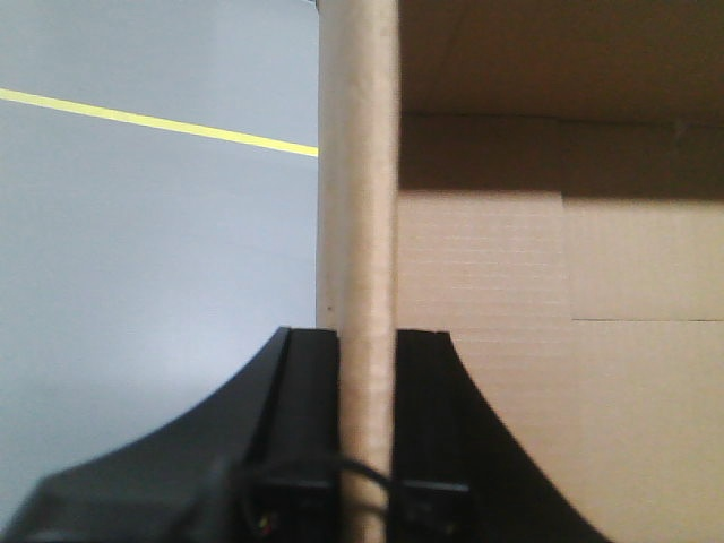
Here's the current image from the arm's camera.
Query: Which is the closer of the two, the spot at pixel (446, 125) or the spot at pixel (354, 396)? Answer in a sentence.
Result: Between the spot at pixel (446, 125) and the spot at pixel (354, 396), the one more in the foreground is the spot at pixel (354, 396).
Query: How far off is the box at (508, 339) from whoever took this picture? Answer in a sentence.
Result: Looking through the camera, the box at (508, 339) is about 30 cm away.
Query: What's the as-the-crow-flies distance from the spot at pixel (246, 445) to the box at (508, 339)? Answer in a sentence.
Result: The Euclidean distance from the spot at pixel (246, 445) to the box at (508, 339) measures 25 cm.
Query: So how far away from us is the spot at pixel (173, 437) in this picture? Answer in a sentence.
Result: Relative to the camera, the spot at pixel (173, 437) sits at a depth of 7 cm.
